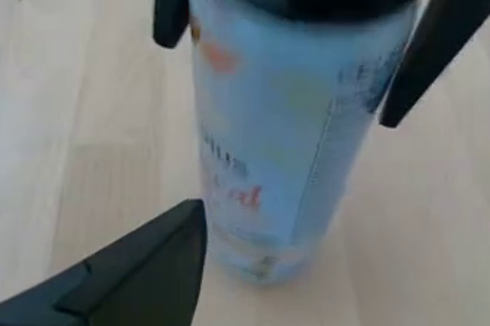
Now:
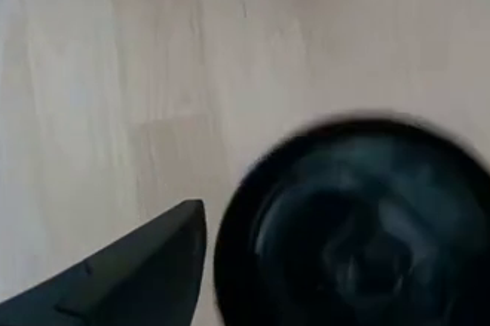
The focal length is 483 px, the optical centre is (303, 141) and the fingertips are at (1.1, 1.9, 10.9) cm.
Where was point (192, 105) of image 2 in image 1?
[138, 139]
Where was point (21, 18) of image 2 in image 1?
out of view
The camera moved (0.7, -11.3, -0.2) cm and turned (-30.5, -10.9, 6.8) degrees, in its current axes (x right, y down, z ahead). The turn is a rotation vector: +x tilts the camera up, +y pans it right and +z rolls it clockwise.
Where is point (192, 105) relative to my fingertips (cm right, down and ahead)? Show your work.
Match in image 1: (138, 139)
Lens distortion: small
With the camera's turn undone = (138, 139) rotated by (30.5, 10.9, -6.8) degrees = (205, -121)
Parallax in y = -121 − 105 = -226 px
Pixels from centre = -121 − 141 = -262 px
Depth = (focal length × move down − pixels from centre × move ahead) ÷ parallax = (483 × (-11.3) − (-262) × (-0.2)) ÷ (-226) = (-5457.9 − 52.4) ÷ (-226) = -5510.3 ÷ (-226) = 24.4 cm
Right of the camera = (x − centre x) × depth ÷ focal length = (192 − 303) × 24.4 ÷ 483 = -5.6 cm
Down from the camera = (y − centre y) × depth ÷ focal length = (105 − 141) × 24.4 ÷ 483 = -1.8 cm
From the fingertips = (right, down, depth) − fingertips = (-5.6, -1.8, 24.4) − (1.1, 1.9, 10.9) = (-6.7, -3.7, 13.5) cm
Between the fingers? no
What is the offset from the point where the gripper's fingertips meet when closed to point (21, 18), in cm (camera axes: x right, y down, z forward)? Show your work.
Match in image 1: out of view, so can't triangulate
Depth ≈ 24.8 cm
Right of the camera = (x − centre x) × depth ÷ focal length = (21 − 303) × 24.8 ÷ 483 = -14.5 cm
Down from the camera = (y − centre y) × depth ÷ focal length = (18 − 141) × 24.8 ÷ 483 = -6.3 cm
From the fingertips = (right, down, depth) − fingertips = (-14.5, -6.3, 24.8) − (1.1, 1.9, 10.9) = (-15.6, -8.2, 13.9) cm
Between the fingers? no
